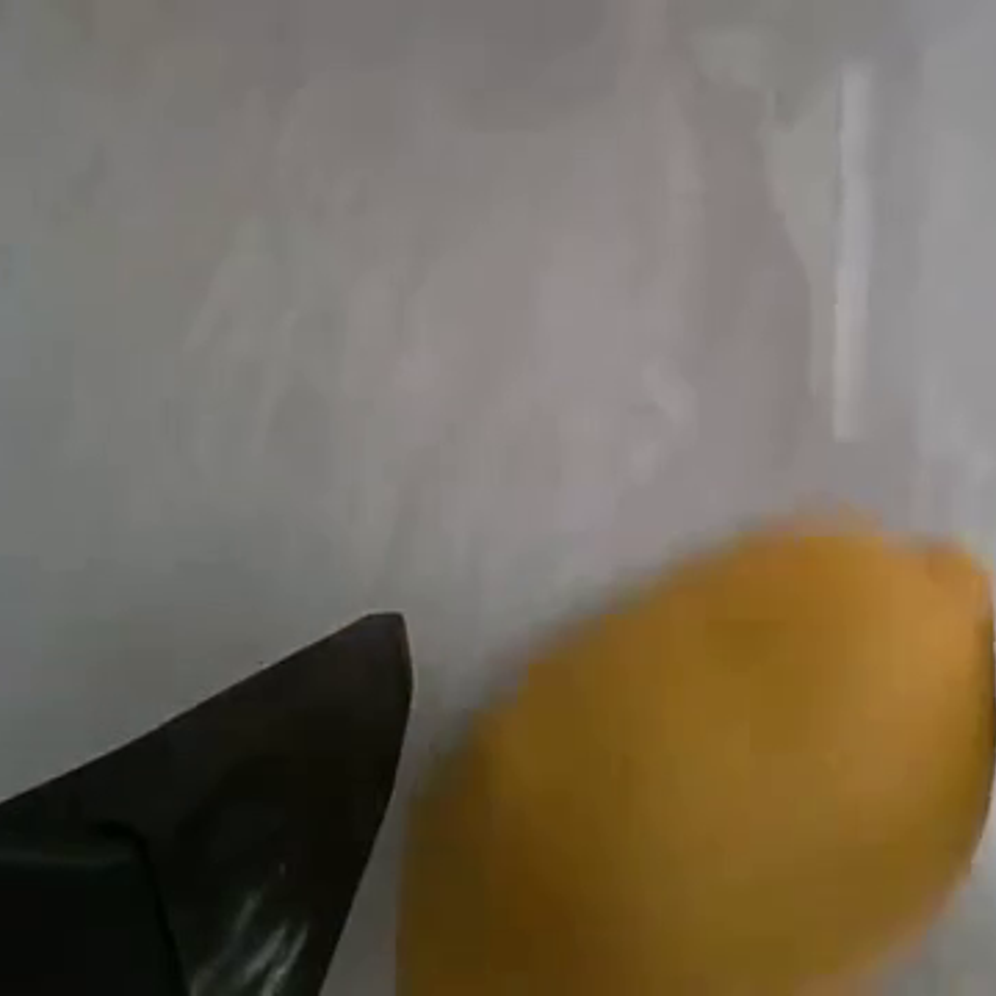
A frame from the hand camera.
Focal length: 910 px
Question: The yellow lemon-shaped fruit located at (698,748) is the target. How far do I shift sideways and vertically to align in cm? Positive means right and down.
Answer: [-0.3, +0.8]

